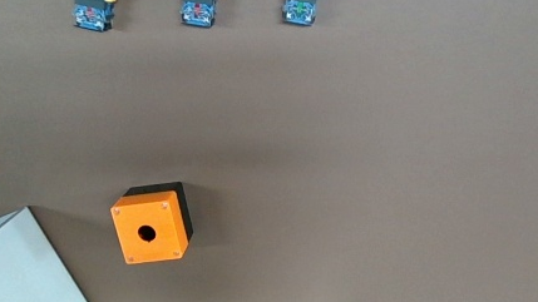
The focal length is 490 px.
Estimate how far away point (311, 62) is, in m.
0.575
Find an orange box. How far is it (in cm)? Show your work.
Location: (149, 216)
Opposite edges: (147, 185), (157, 261)
Span in the image = sqrt((157 - 147)^2 + (261 - 185)^2) = 77 px
Physical span ≈ 9.7 cm
Distance from the camera = focal length * physical span / span in the image = 490 * 9.7 / 77 = 61.7 cm
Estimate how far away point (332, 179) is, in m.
0.623
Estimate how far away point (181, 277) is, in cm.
67.0
